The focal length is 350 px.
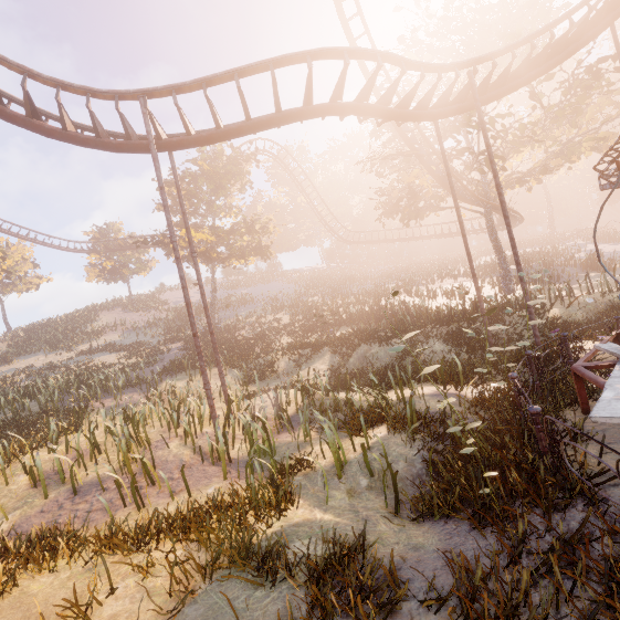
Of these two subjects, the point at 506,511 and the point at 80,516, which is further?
the point at 80,516

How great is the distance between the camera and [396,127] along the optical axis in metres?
21.2

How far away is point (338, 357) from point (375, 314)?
7.72 meters

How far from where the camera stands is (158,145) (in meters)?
10.3

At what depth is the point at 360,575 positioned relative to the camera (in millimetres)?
3674

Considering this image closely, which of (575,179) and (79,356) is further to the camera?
(575,179)

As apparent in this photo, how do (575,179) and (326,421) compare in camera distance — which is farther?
(575,179)

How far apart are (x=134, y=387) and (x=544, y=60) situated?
22.4 meters

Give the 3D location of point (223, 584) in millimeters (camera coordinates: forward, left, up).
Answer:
(4068, 1016, -3211)

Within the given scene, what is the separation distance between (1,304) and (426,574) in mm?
55209

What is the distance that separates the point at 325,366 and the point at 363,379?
2.67 m

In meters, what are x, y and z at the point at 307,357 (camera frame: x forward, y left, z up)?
(18.59, 0.15, -2.51)

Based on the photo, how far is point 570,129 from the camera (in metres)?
23.9

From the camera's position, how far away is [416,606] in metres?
3.24

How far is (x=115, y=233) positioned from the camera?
4921 cm

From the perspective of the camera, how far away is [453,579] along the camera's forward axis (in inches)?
137

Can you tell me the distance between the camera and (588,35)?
13659 millimetres

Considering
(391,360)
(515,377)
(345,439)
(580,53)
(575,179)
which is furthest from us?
(575,179)

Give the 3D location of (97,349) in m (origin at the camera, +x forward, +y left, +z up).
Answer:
(31.38, 19.32, -3.63)

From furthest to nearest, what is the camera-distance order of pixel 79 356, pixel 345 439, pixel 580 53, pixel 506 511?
pixel 580 53 → pixel 79 356 → pixel 345 439 → pixel 506 511

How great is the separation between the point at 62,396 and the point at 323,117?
18.9m

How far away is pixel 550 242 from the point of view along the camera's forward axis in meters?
47.5

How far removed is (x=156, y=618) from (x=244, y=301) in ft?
132
